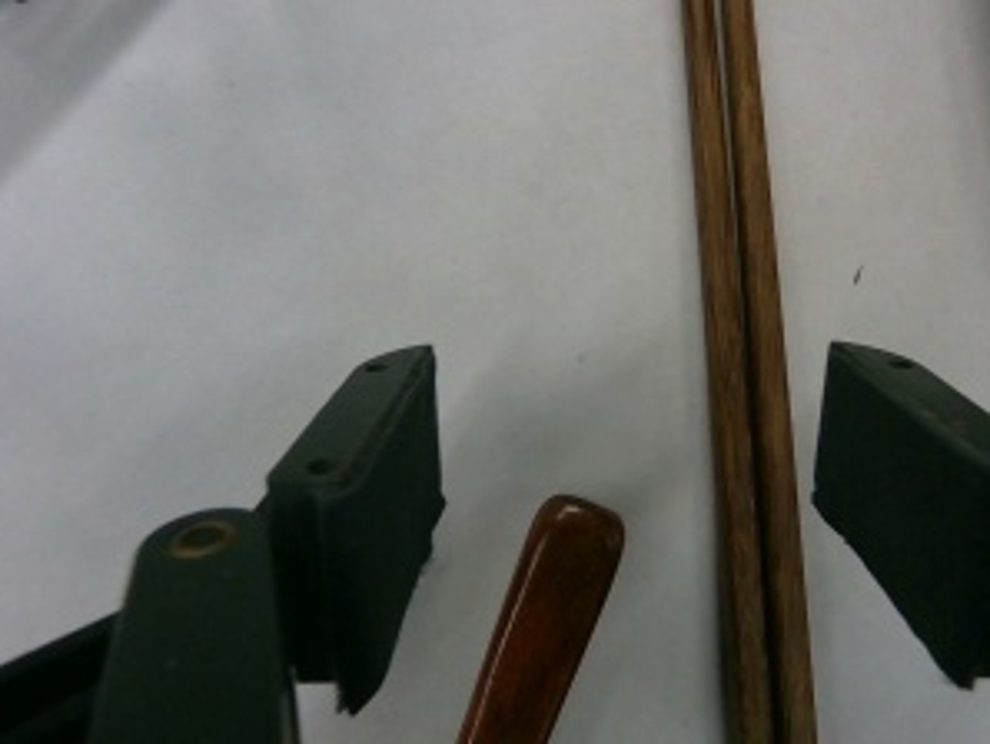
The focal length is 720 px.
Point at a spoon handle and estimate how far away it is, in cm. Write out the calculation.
Pixel: (543, 622)
Endpoints: (499, 613), (587, 644)
Size in pixels = sqrt((587 - 499)**2 + (644 - 613)**2) = 93 px
Real size ~ 1.6 cm
Depth = focal length * real size / size in pixels = 720 * 1.6 / 93 = 12.4 cm
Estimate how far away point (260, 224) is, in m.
0.126
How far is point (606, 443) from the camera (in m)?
0.128
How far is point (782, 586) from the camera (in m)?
0.124
